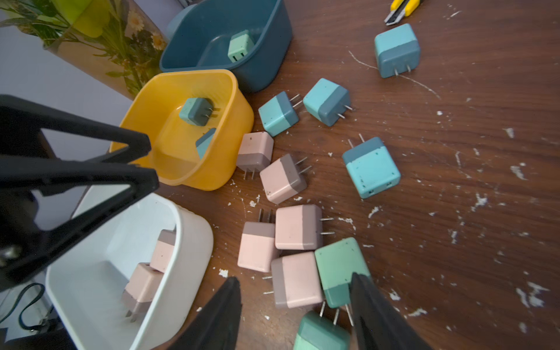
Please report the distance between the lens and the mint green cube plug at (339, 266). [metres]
0.177 metres
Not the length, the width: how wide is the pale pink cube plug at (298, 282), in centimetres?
4.6 centimetres
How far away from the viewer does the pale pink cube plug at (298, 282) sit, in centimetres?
18.5 centimetres
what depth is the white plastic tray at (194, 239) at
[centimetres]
23.0 centimetres
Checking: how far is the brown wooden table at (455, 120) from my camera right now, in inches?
8.3 inches
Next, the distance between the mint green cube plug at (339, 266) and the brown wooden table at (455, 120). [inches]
7.5 inches
